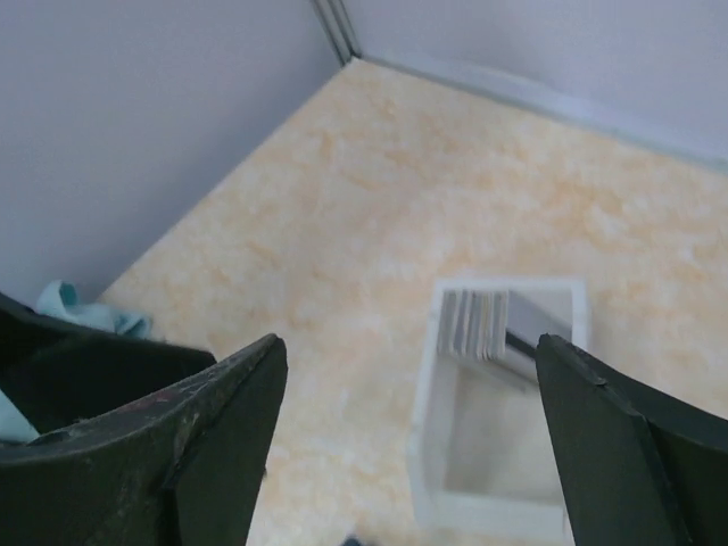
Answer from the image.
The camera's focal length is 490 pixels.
Prompt: distance camera the white tray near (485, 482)
I need it in m.
Response: 0.388

Prompt: Sideways adjustment for the white tray? I need it in m.
Response: right by 0.050

